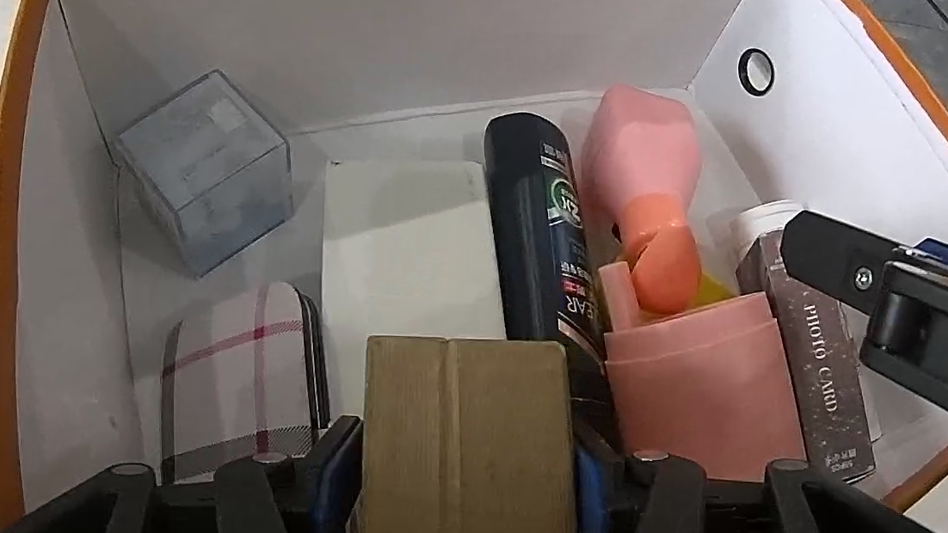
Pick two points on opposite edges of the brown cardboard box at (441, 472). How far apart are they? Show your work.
True span ≈ 3.6 cm
Opposite edges: (362, 472), (572, 472)
Span in the image = 572 − 362 = 210 px
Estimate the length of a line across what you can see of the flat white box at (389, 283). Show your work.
True span ≈ 5.7 cm
Opposite edges: (320, 291), (497, 271)
Span in the image = √((497 − 320)² + (291 − 271)²) = 178 px
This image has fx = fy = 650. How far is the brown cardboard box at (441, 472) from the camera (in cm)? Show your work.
Distance = focal length × true span ÷ span in the image = 650 × 3.6 ÷ 210 = 11.1 cm
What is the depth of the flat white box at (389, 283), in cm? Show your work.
Distance = focal length × true span ÷ span in the image = 650 × 5.7 ÷ 178 = 20.8 cm
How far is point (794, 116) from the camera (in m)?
0.272
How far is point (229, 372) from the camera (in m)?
0.174
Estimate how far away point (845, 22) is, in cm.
22.7
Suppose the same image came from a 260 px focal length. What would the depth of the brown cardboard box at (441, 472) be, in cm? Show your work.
Distance = focal length × true span ÷ span in the image = 260 × 3.6 ÷ 210 = 4.5 cm
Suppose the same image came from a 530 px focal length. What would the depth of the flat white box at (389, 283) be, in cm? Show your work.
Distance = focal length × true span ÷ span in the image = 530 × 5.7 ÷ 178 = 17.0 cm
